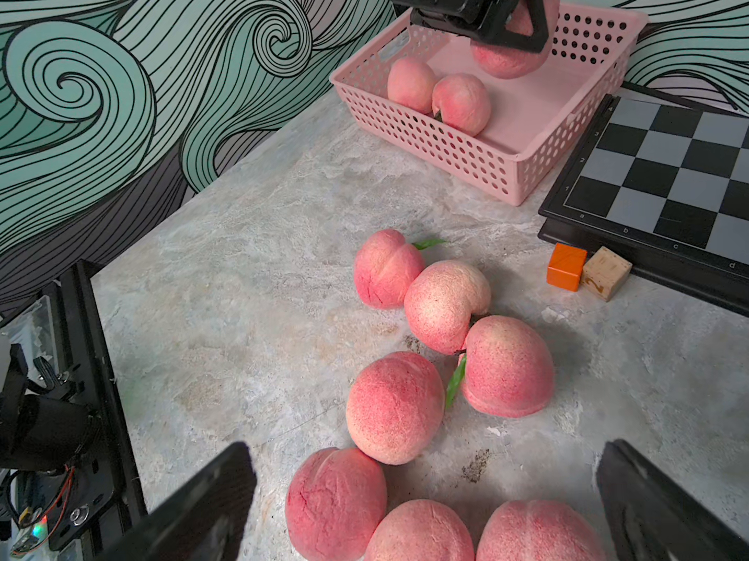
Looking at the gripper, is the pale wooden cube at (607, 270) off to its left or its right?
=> For the pale wooden cube at (607, 270), it's right.
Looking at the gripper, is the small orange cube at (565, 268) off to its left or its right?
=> For the small orange cube at (565, 268), it's right.
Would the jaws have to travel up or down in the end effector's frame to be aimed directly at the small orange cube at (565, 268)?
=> You'd move down.
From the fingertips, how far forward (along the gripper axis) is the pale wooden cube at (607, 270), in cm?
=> 21.7 centimeters in the pointing direction.
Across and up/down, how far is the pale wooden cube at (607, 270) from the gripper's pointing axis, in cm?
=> The gripper should go 16.5 centimeters right and 6.1 centimeters down.
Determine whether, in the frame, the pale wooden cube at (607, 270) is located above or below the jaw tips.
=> In the frame, the pale wooden cube at (607, 270) is above the jaw tips.
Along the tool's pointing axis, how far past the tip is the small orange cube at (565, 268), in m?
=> 0.227 meters in the pointing direction.
